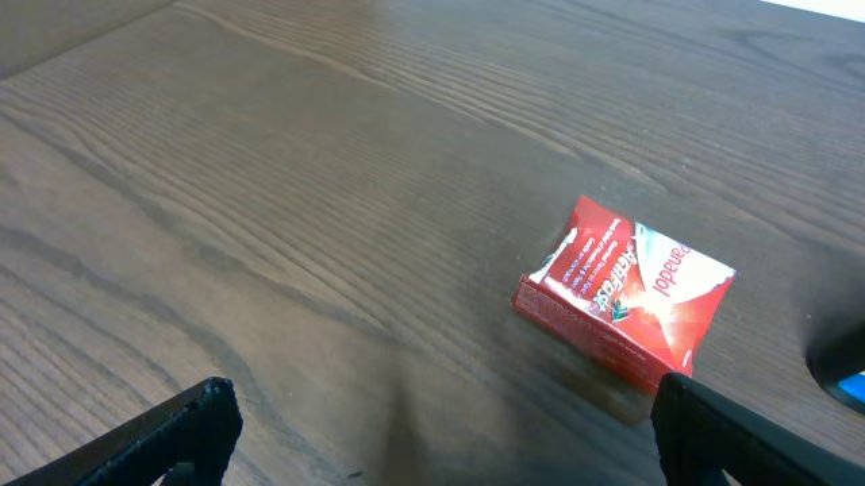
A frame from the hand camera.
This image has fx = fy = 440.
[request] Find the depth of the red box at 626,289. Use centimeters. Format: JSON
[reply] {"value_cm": 20.3}
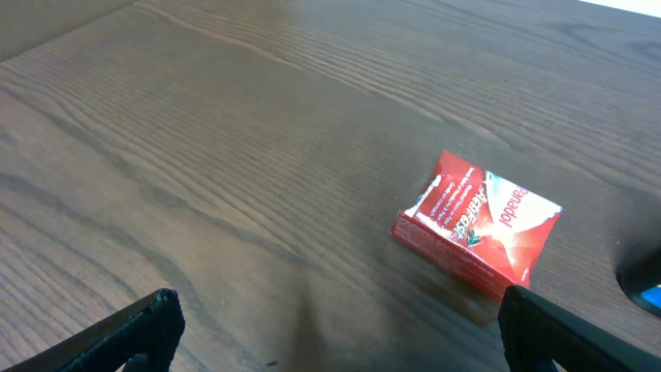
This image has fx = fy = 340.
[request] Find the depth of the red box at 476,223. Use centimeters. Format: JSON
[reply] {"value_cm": 20.3}
